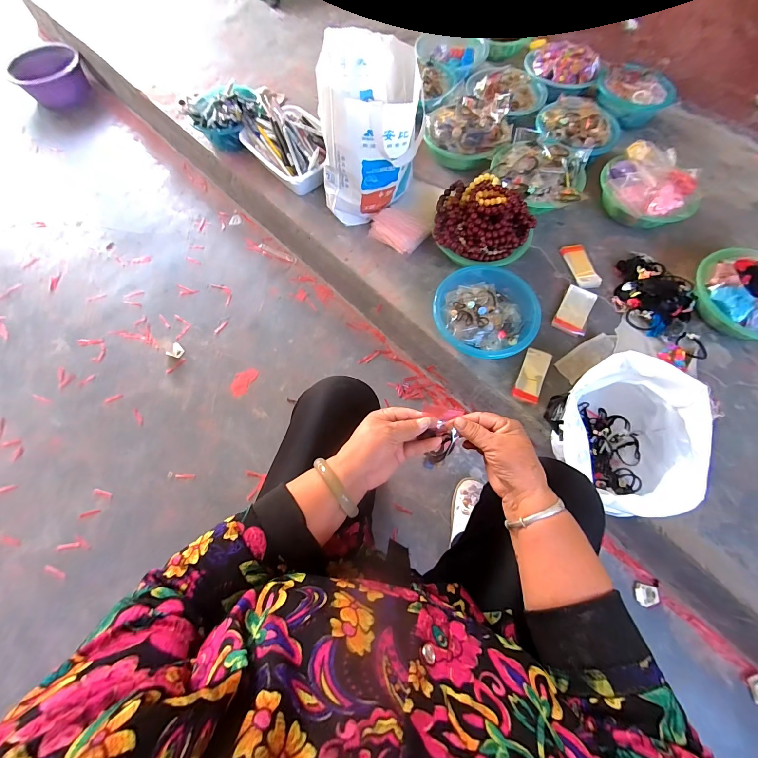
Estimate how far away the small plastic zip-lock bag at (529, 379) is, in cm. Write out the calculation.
Edges: (540, 350), (522, 402)
Actual span ~ 12.1 cm
Apparent span = sqrt((540 - 522)**2 + (402 - 350)**2) = 55 px
Focal length ~ 330 px
Depth = focal length * actual span / apparent span = 330 * 12.1 / 55 = 72.6 cm
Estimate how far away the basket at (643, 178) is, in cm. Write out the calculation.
Edges: (598, 182), (698, 182)
Actual span ~ 25.9 cm
Apparent span = 698 - 598 = 100 px
Depth = focal length * actual span / apparent span = 330 * 25.9 / 100 = 85.5 cm
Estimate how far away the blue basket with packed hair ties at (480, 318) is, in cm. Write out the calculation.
Edges: (431, 311), (541, 311)
Actual span ~ 25.1 cm
Apparent span = 541 - 431 = 110 px
Depth = focal length * actual span / apparent span = 330 * 25.1 / 110 = 75.3 cm
